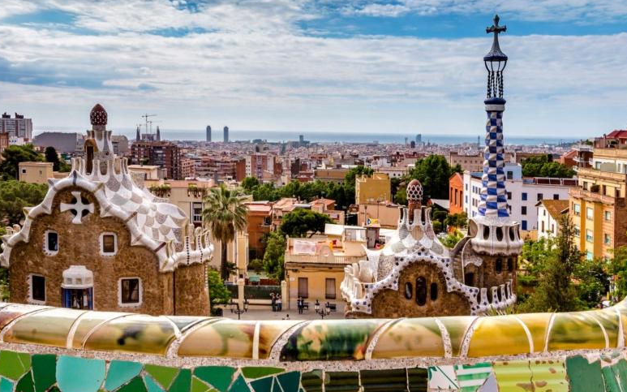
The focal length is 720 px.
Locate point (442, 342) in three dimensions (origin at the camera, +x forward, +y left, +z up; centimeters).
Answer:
(342, -61, -69)

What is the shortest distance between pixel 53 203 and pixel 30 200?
21.9 metres

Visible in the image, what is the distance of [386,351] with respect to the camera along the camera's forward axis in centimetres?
336

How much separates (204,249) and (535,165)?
66.1 metres

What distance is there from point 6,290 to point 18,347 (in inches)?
872

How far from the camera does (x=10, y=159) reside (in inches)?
2187

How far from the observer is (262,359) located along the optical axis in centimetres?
333

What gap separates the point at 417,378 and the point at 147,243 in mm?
13198

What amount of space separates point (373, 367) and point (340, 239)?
35911mm

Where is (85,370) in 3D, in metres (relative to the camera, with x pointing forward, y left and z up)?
(3.40, 1.09, -0.84)

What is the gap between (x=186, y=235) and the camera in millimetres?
17101

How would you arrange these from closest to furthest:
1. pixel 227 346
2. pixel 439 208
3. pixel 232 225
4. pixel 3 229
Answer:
pixel 227 346 → pixel 3 229 → pixel 232 225 → pixel 439 208

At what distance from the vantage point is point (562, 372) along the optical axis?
3530 millimetres

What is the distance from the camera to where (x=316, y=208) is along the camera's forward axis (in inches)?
2499

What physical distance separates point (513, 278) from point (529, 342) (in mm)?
14402

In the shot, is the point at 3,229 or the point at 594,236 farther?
the point at 594,236

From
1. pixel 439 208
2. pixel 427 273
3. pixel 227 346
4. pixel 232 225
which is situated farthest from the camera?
pixel 439 208

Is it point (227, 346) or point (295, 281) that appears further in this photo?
point (295, 281)

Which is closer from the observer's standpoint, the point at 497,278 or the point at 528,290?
the point at 497,278

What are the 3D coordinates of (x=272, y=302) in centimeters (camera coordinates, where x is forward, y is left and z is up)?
(3189, 182, -473)

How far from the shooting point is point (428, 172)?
7803 cm

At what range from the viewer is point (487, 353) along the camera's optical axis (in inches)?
136

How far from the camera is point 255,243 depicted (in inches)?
2357
